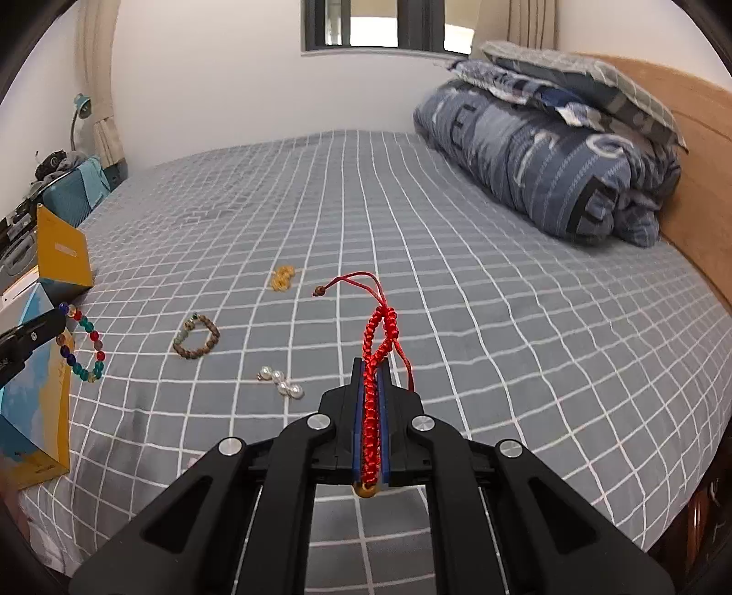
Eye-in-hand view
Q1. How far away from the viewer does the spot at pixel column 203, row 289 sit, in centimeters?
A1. I'd estimate 35 centimeters.

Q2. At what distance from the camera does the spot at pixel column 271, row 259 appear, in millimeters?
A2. Looks like 407 millimeters.

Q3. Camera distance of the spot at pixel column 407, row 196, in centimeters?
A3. That's 63 centimeters.

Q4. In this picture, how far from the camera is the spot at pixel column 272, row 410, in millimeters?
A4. 218 millimeters, roughly.

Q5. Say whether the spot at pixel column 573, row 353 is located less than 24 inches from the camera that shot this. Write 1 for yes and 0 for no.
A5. 1

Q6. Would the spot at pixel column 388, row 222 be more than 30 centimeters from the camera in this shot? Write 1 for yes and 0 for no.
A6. 1

